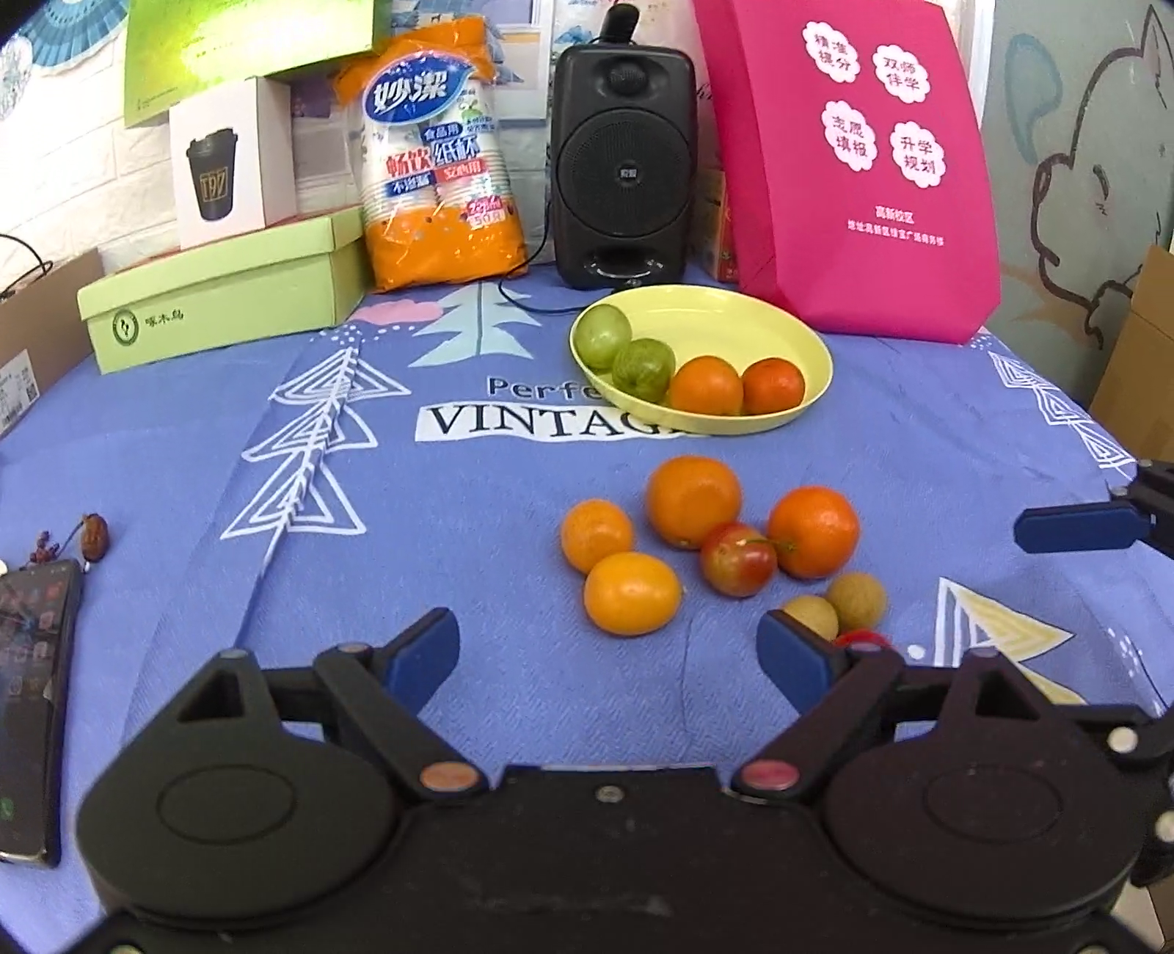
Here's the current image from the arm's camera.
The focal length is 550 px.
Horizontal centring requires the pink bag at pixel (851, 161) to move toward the left.
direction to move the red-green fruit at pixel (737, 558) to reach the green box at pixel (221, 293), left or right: left
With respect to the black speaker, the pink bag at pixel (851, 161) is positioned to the right in the frame.
